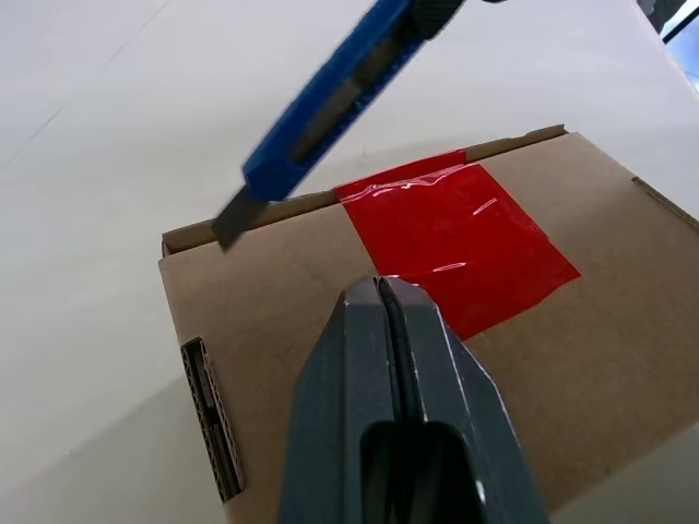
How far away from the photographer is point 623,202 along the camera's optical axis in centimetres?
13.7

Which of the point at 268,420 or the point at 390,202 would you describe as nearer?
the point at 268,420

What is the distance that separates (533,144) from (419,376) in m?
0.129

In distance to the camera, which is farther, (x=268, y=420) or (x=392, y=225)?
(x=392, y=225)

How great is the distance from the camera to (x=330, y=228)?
0.126 meters

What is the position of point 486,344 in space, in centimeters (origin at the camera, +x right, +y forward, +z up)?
(3.3, 10.2, -1.9)

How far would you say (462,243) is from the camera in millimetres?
124

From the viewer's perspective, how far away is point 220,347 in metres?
0.100

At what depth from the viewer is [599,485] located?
0.084 metres

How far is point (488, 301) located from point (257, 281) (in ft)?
0.197

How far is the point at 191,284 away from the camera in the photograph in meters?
0.113

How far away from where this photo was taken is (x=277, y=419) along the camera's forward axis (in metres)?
0.089

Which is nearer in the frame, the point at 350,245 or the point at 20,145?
the point at 350,245

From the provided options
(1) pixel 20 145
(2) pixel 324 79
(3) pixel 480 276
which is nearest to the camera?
(2) pixel 324 79

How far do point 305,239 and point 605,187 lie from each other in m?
0.101

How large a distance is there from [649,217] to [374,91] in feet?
0.335

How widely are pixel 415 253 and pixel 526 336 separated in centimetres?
3.6

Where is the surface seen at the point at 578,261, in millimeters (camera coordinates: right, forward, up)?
(65, 121, 1)

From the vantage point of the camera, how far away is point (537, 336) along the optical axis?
0.105 meters

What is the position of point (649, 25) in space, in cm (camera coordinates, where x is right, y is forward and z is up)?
(24.0, 34.0, 19.1)

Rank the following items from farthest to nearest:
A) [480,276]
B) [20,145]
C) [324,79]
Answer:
1. [20,145]
2. [480,276]
3. [324,79]

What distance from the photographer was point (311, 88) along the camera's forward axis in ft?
0.277
